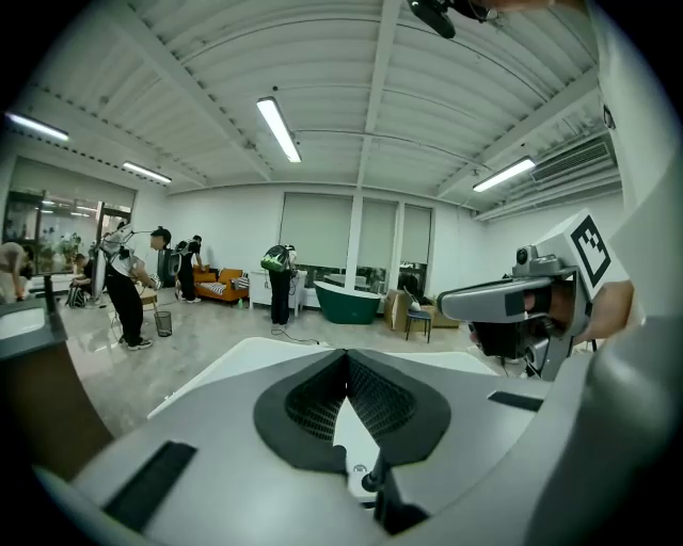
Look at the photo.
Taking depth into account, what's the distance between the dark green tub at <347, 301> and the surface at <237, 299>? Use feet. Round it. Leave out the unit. 7
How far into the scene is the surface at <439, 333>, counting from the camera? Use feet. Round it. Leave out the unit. 8
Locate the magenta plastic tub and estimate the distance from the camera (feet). magenta plastic tub not found
